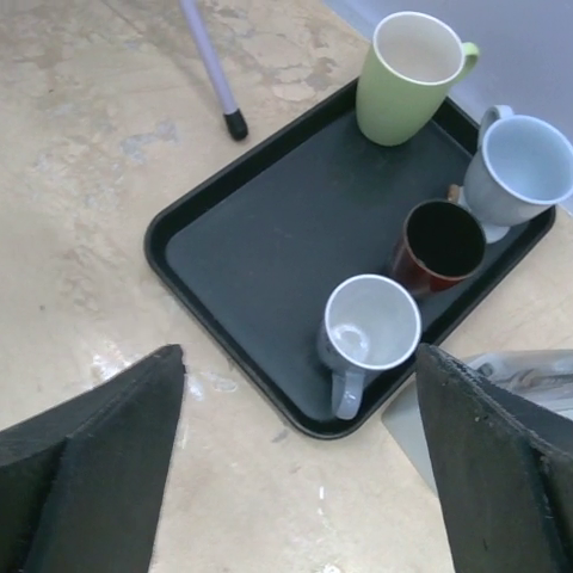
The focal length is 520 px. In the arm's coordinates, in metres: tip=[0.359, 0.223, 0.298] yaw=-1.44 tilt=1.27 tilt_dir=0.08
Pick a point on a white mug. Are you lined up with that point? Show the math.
White mug: pixel (369, 333)
Spot straight below the gripper: (245, 486)
Error right in the picture: about 0.096 m
Error up in the picture: about 0.118 m
Picture right, in the arm's axes = (cos(yaw), sin(yaw)) = (cos(-1.44), sin(-1.44)) = (0.130, -0.991)
Picture up, in the arm's axes = (-sin(yaw), cos(yaw)) = (0.991, 0.130)
Move = error right * picture right + error up * picture up = 0.096 * (0.130, -0.991) + 0.118 * (0.991, 0.130) = (0.129, -0.080) m
Goal = tip + move = (0.359, 0.223) + (0.129, -0.080) = (0.488, 0.143) m
Length of the move = sqrt(0.129^2 + (-0.080)^2) = 0.152 m
Lined up (within 0.02 m)? 0.152 >= 0.02, so no
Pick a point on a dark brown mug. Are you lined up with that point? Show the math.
Dark brown mug: pixel (439, 251)
Spot straight below the gripper: (245, 486)
Error right in the picture: about 0.153 m
Error up in the picture: about 0.184 m
Picture right, in the arm's axes = (cos(yaw), sin(yaw)) = (cos(-1.44), sin(-1.44)) = (0.130, -0.991)
Picture up, in the arm's axes = (-sin(yaw), cos(yaw)) = (0.991, 0.130)
Move = error right * picture right + error up * picture up = 0.153 * (0.130, -0.991) + 0.184 * (0.991, 0.130) = (0.202, -0.128) m
Goal = tip + move = (0.359, 0.223) + (0.202, -0.128) = (0.561, 0.095) m
Length of the move = sqrt(0.202^2 + (-0.128)^2) = 0.239 m
Lined up (within 0.02 m)? 0.239 >= 0.02, so no
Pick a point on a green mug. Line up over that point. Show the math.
Green mug: pixel (418, 60)
Spot straight below the gripper: (245, 486)
Error right in the picture: about 0.137 m
Error up in the picture: about 0.361 m
Picture right, in the arm's axes = (cos(yaw), sin(yaw)) = (cos(-1.44), sin(-1.44)) = (0.130, -0.991)
Picture up, in the arm's axes = (-sin(yaw), cos(yaw)) = (0.991, 0.130)
Move = error right * picture right + error up * picture up = 0.137 * (0.130, -0.991) + 0.361 * (0.991, 0.130) = (0.376, -0.089) m
Goal = tip + move = (0.359, 0.223) + (0.376, -0.089) = (0.735, 0.134) m
Length of the move = sqrt(0.376^2 + (-0.089)^2) = 0.386 m
Lined up before the move (within 0.02 m)? 0.386 >= 0.02, so no
